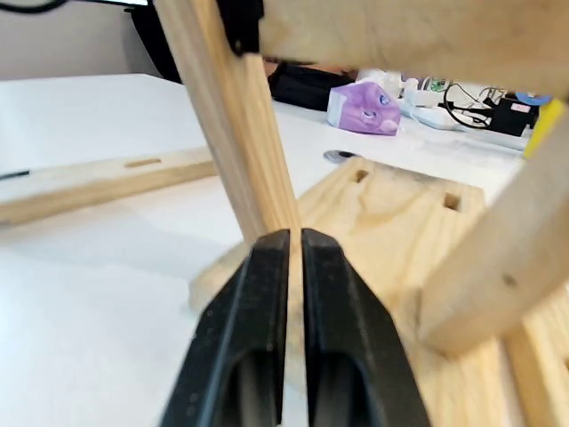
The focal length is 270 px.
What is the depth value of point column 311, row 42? ~8.6 cm
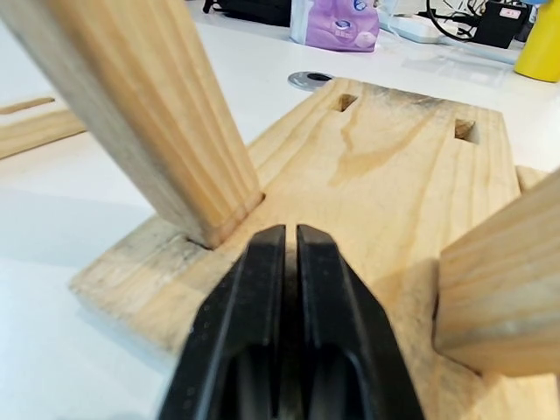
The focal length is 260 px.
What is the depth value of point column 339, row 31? ~40.5 cm
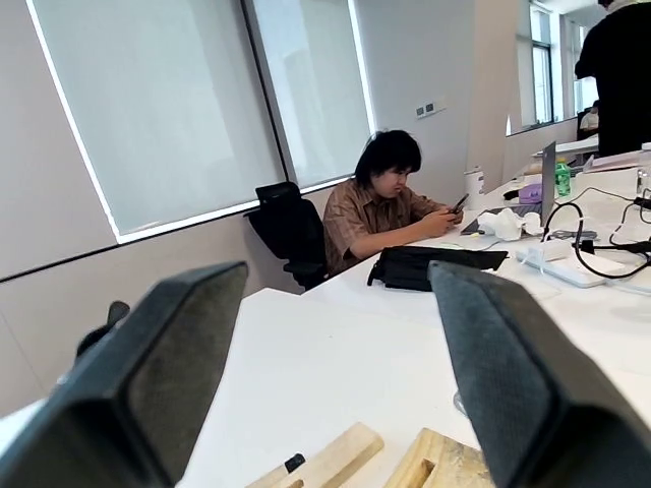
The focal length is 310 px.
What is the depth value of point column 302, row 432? ~35.7 cm
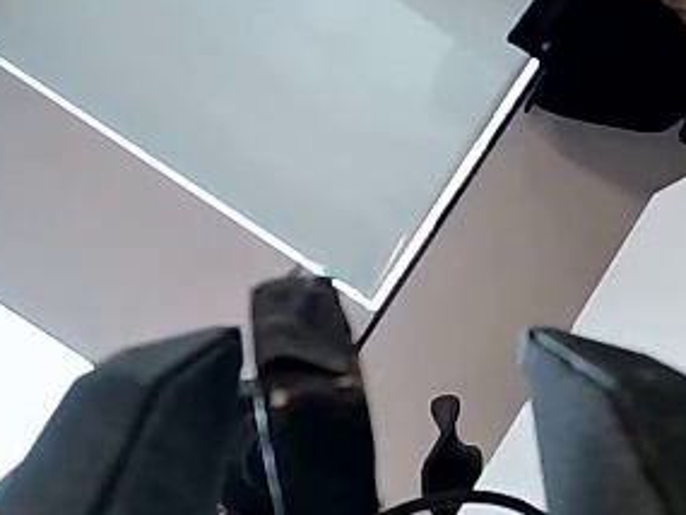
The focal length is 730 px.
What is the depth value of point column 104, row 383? ~7.4 cm
